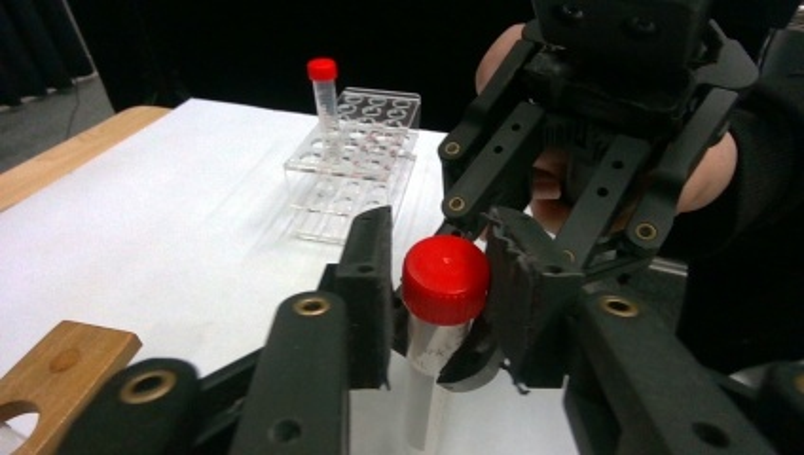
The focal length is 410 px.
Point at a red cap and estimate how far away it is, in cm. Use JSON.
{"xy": [444, 268], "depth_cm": 10.4}
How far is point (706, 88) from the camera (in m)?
0.122
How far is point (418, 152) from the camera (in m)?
0.471
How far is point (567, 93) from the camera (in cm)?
13.6
